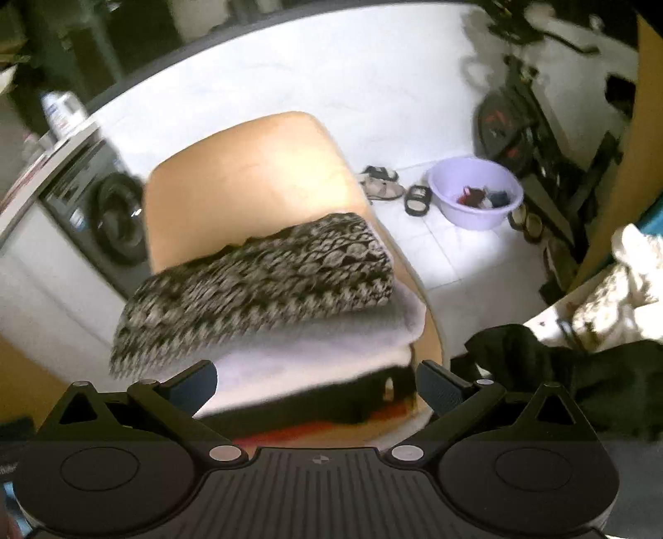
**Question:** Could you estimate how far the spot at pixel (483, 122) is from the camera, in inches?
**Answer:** The camera is 55.0 in from the spot at pixel (483, 122).

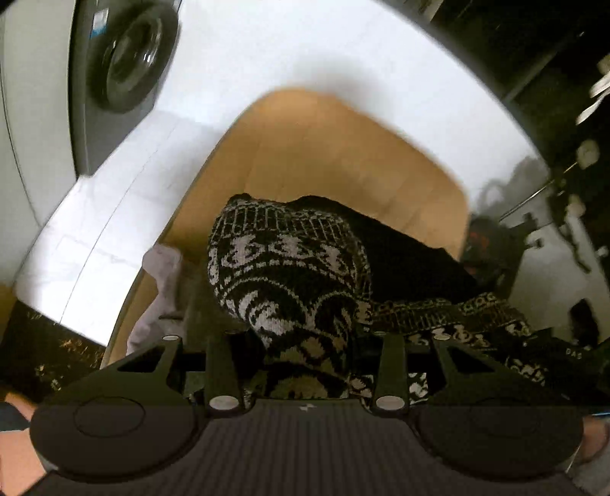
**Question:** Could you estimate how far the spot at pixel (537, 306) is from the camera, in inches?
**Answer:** The camera is 52.9 in from the spot at pixel (537, 306).

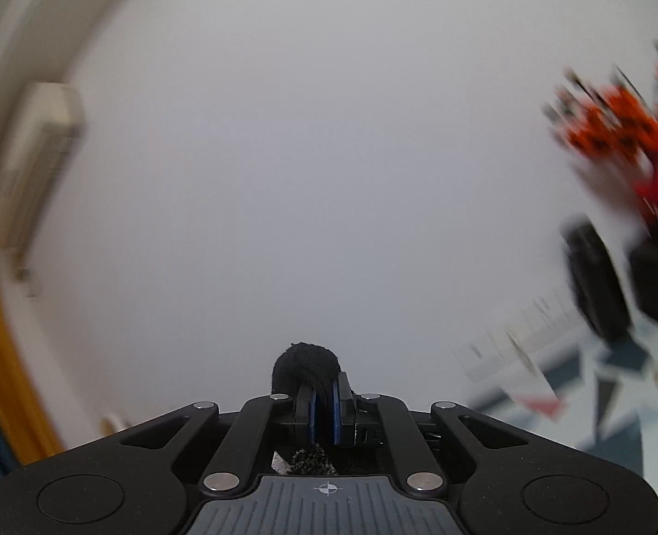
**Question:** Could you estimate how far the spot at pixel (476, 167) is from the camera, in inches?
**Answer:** The camera is 23.9 in from the spot at pixel (476, 167).

